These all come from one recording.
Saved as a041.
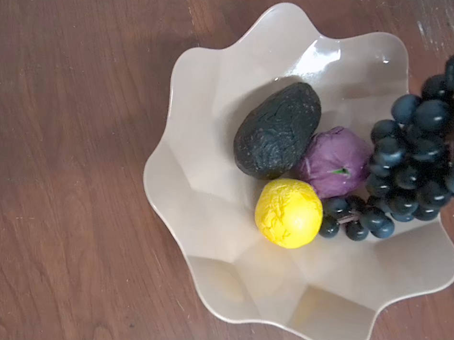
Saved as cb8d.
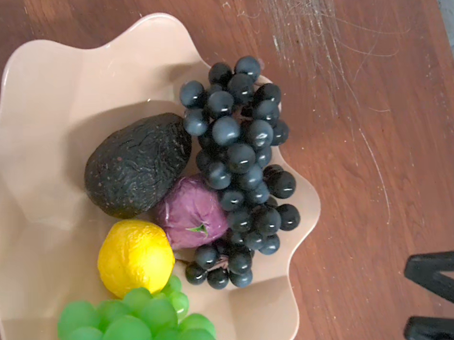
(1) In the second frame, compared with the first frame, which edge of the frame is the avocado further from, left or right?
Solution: right
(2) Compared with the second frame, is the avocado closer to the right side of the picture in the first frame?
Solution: yes
